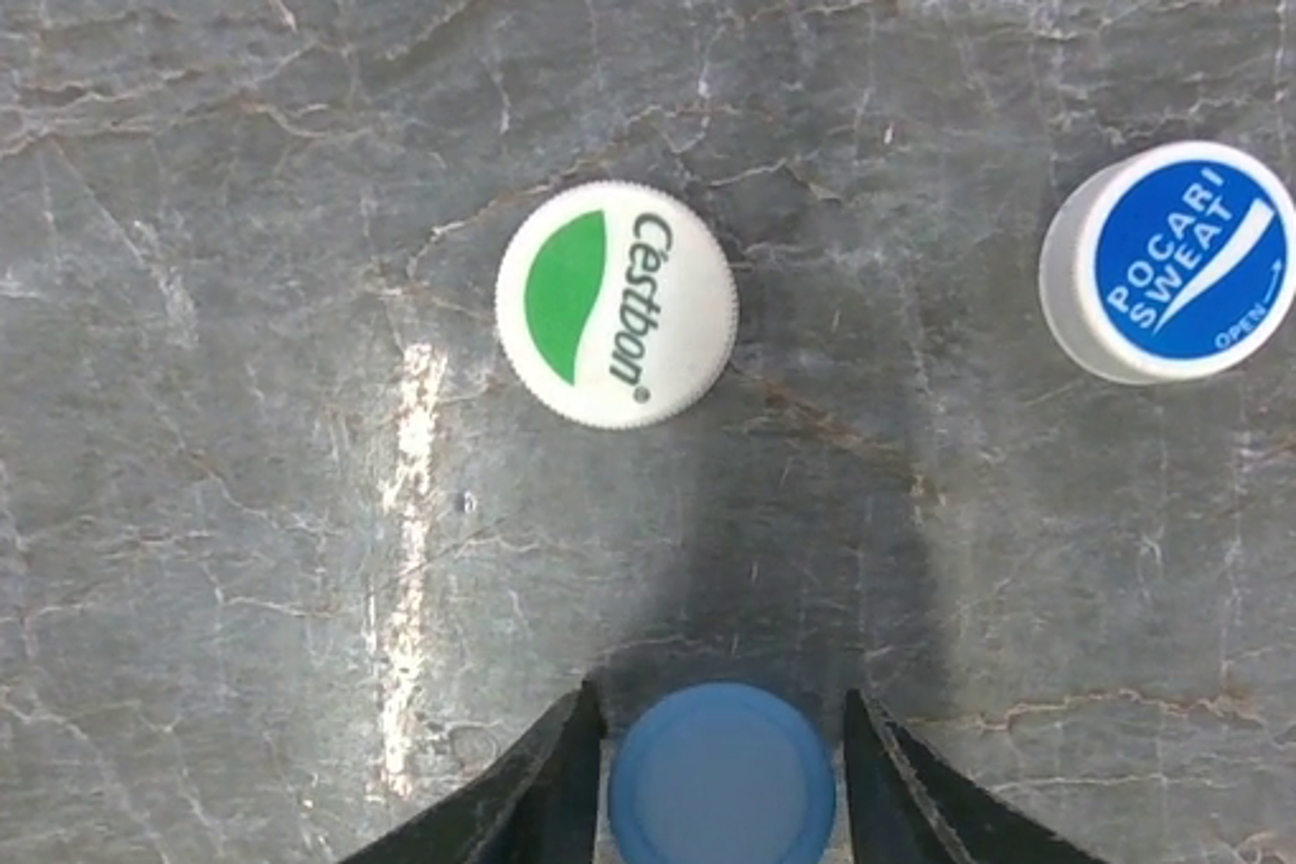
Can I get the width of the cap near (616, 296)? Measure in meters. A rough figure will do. ~0.03 m
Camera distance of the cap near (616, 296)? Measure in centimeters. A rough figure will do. ~13 cm
